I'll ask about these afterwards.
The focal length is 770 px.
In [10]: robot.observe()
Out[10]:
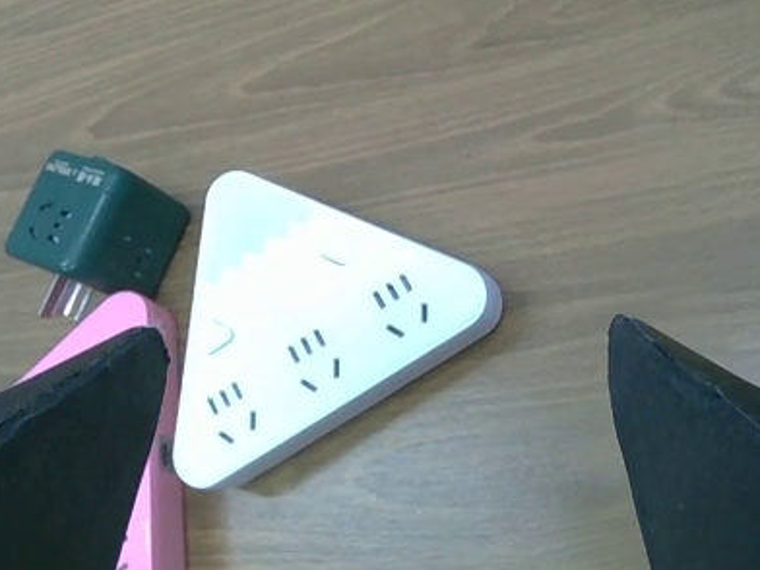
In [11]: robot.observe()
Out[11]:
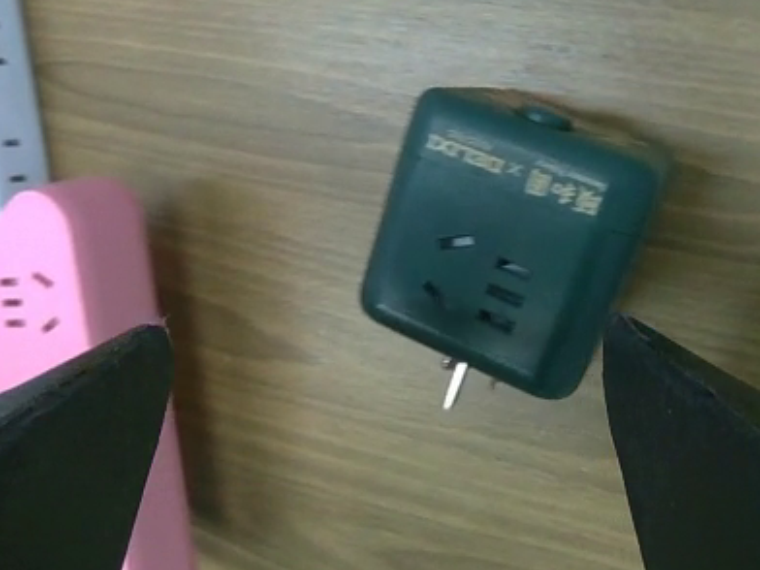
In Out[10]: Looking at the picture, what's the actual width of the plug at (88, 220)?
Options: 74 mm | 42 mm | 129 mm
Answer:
74 mm
